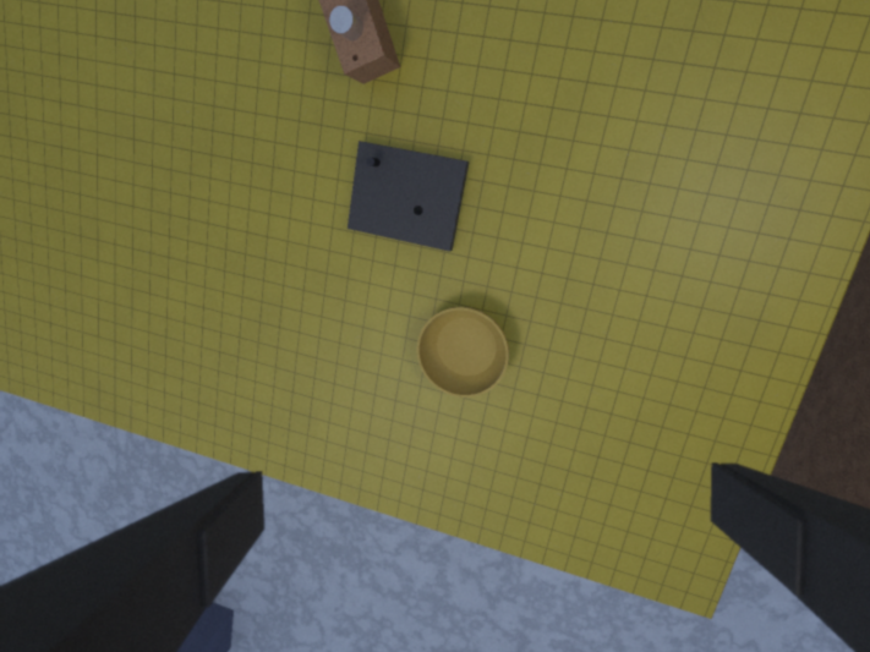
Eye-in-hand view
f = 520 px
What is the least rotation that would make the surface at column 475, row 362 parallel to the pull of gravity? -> 90°
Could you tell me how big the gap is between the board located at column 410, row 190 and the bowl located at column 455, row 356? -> 0.05 m
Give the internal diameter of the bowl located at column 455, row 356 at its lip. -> 0.08 m
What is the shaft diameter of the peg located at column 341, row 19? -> 0.02 m
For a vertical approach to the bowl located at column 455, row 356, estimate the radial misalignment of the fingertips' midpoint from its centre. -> 0.10 m
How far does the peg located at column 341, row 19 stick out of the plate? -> 0.02 m
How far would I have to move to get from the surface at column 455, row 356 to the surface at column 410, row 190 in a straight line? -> 0.16 m
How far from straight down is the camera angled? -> 20°
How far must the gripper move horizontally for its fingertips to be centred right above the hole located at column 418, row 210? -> 0.13 m
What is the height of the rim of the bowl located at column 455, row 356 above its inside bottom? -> 0.02 m
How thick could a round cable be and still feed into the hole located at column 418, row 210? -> 0.01 m
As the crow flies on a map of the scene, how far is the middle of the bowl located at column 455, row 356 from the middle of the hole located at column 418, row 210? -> 0.13 m
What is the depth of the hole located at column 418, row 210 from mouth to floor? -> 0.01 m
